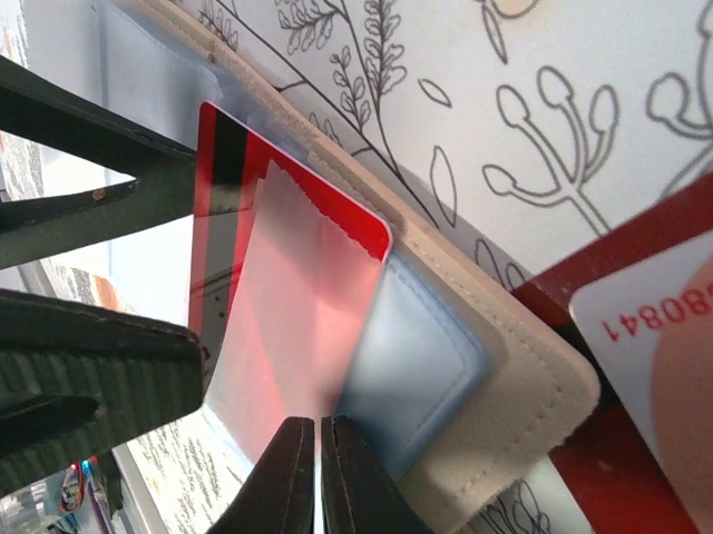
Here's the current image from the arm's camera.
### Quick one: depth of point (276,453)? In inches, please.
2.9 inches from the camera.

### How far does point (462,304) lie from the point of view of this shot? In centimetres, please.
Somewhere near 6.8 centimetres.

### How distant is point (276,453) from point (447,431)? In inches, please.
~1.1 inches

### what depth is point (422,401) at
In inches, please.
About 3.0 inches from the camera.

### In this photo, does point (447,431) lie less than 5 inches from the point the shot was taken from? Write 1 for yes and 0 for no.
1

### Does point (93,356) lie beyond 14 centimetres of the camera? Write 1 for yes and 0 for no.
0

